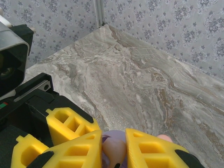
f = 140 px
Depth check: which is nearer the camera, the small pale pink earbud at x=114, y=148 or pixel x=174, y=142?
the small pale pink earbud at x=114, y=148
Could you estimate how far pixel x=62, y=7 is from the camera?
about 24.3 inches
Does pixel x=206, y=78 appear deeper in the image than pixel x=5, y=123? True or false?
true
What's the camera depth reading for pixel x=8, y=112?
about 3.9 inches
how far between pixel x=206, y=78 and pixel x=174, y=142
about 11.0 inches
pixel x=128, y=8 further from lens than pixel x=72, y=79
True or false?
true
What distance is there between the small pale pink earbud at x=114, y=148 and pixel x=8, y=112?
about 3.2 inches
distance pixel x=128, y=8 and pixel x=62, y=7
about 11.8 inches
